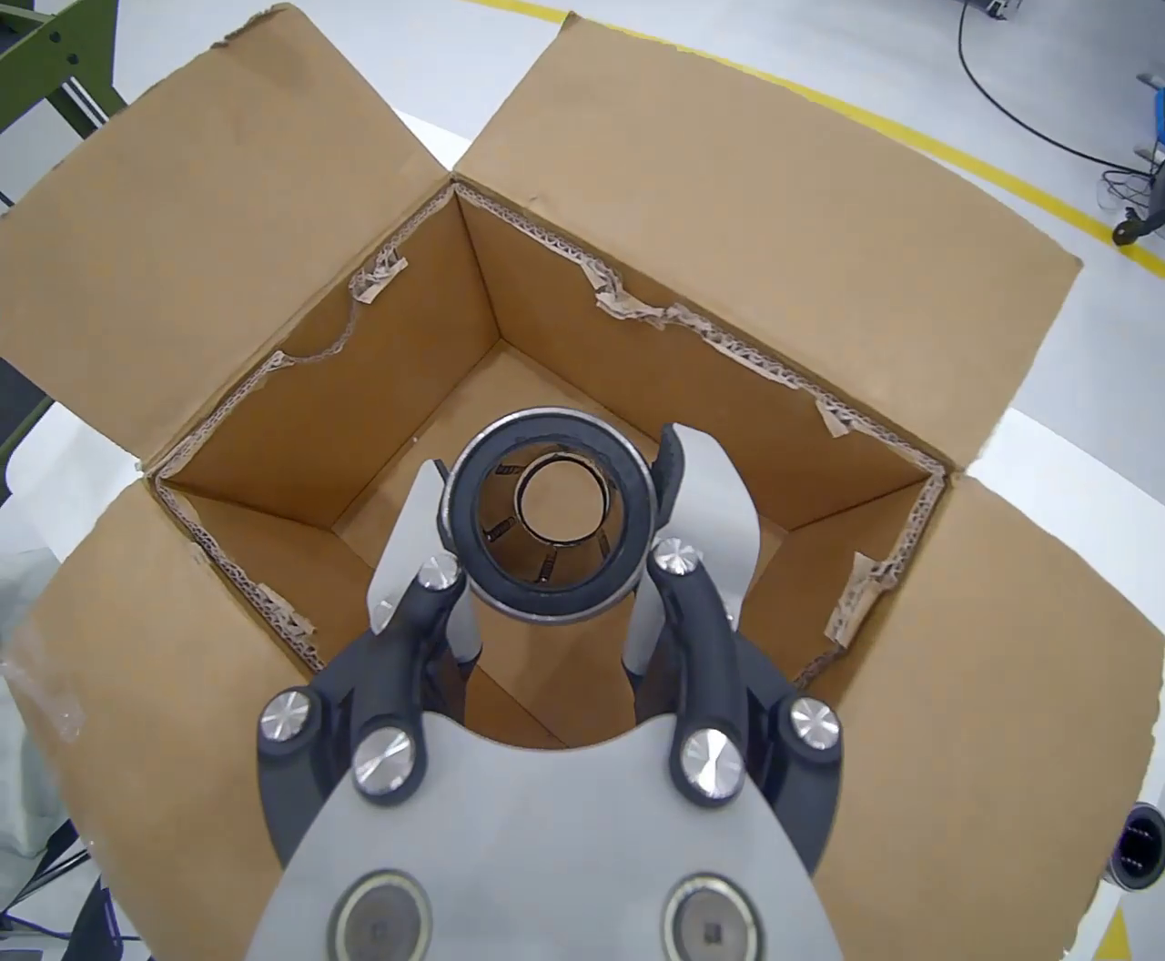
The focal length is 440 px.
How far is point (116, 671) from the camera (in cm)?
17.2
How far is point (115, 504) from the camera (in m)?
0.195
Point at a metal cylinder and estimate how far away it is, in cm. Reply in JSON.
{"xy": [460, 518], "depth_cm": 9.8}
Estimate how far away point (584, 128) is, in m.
0.233
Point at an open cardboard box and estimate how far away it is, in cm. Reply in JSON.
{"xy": [730, 429], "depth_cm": 26.4}
